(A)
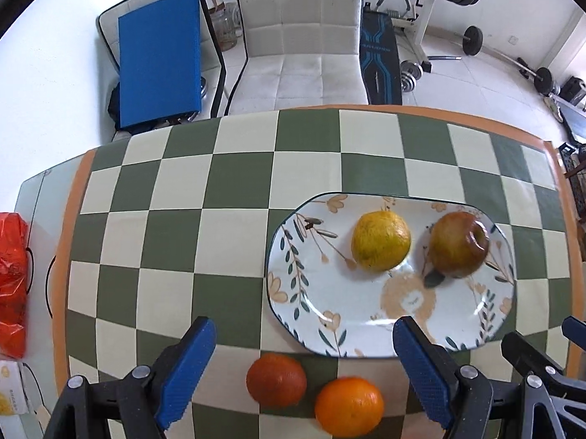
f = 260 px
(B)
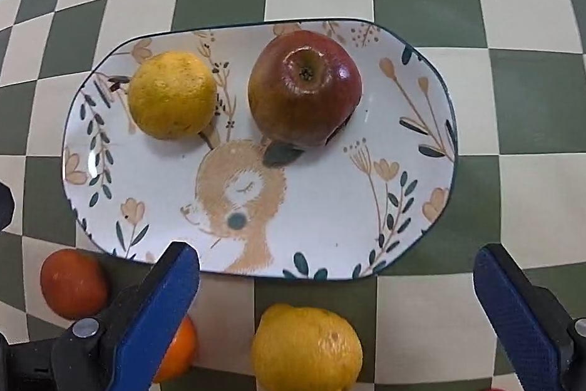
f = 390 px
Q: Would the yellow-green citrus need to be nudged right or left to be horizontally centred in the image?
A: right
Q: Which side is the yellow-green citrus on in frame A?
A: right
